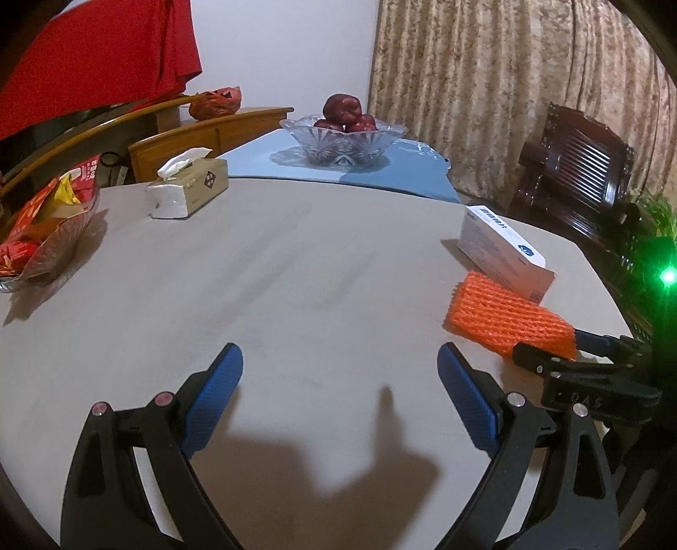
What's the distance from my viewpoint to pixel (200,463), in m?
0.105 m.
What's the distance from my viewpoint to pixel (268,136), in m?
0.769 m.
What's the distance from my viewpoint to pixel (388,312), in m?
0.208 m.
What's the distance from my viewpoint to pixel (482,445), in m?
0.062 m.
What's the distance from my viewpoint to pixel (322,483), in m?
0.108 m.
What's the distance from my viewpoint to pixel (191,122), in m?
0.869 m.
